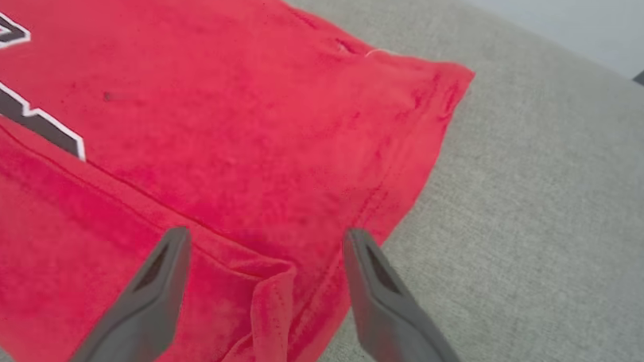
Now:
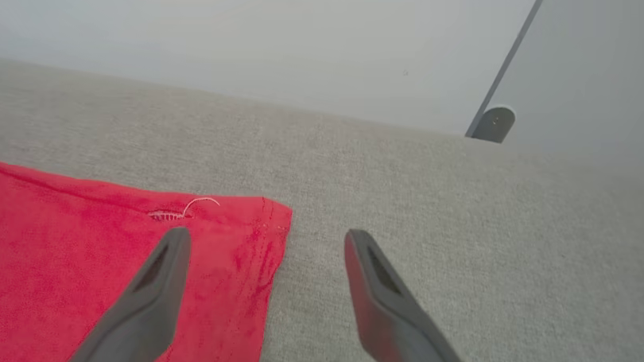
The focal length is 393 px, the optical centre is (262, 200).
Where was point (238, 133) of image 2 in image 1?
[409, 20]
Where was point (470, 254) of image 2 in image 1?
[626, 223]
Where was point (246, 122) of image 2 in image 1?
[419, 8]
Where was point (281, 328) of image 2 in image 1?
[425, 241]
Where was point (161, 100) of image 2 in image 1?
out of view
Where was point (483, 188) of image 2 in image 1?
out of view
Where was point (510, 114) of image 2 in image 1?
out of view
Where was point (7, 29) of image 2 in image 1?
out of view
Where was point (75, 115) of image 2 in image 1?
out of view
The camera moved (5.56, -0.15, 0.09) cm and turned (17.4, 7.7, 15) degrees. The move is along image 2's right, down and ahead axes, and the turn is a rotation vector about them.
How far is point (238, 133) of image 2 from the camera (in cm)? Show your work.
Same point in image 1: (409, 20)
Lens distortion: small
Without the rotation = (409, 20) rotated by (-17.4, -7.7, -15) degrees = (311, 132)
Disparity in x = 311 - 238 = 73 px
Pixels from centre = 311 - 262 = 49 px
Depth = (focal length · move right - pixels from centre · move ahead) / disparity = (393 · 5.56 - 49 · 0.09) / 73 = (2185.08 - 4.41) / 73 = 2180.67 / 73 = 29.9 cm
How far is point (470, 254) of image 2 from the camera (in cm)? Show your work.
Same point in image 1: (626, 223)
Lens distortion: too large to triangulate
Depth by eye ≈ 22.8 cm
